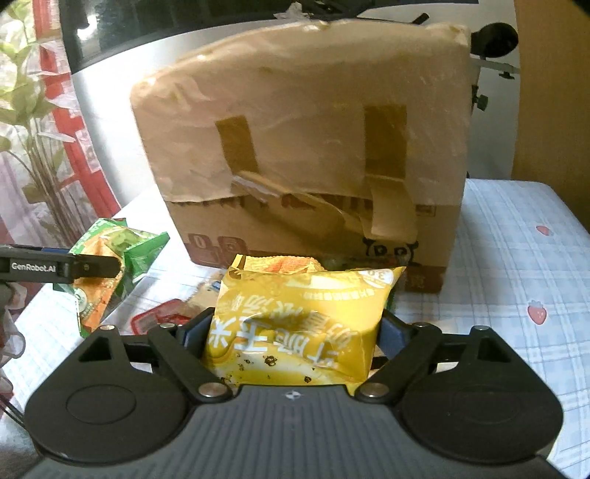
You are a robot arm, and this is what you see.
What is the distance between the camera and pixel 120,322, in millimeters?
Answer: 267 mm
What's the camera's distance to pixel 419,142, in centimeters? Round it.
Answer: 15 cm
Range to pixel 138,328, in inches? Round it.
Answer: 10 in
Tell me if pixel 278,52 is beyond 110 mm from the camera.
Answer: yes
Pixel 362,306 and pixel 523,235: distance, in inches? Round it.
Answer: 12 in
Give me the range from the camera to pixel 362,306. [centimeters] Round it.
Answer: 11 cm
